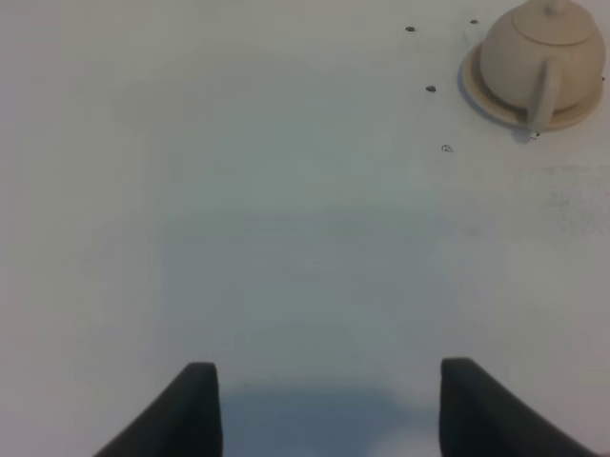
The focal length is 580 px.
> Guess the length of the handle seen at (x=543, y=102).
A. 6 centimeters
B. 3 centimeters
A. 6 centimeters
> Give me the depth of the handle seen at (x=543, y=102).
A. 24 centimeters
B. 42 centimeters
B. 42 centimeters
